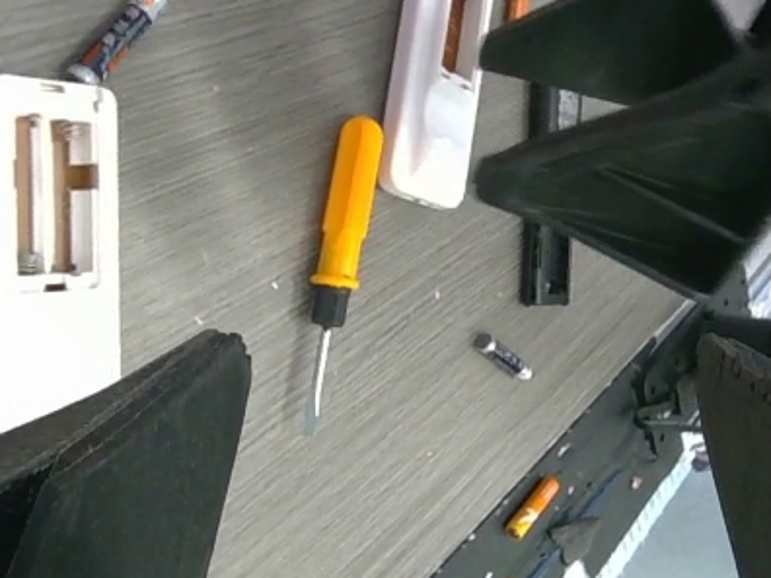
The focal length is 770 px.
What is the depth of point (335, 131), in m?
0.324
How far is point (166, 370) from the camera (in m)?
0.117
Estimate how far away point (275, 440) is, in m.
0.304
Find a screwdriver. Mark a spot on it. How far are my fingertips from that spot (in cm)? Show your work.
Where the fingertips would meet: pixel (471, 343), depth ≈ 14.9 cm
Screwdriver: pixel (359, 152), depth ≈ 31.6 cm
Ahead = object depth − fingertip depth = 31.6 − 14.9 = 16.7 cm
Right of the fingertips ≈ -5.0 cm
Down from the fingertips ≈ -5.8 cm
Distance = √(ahead² + right² + down²) = √(16.7² + (-5.0)² + (-5.8)²) = 18.4 cm
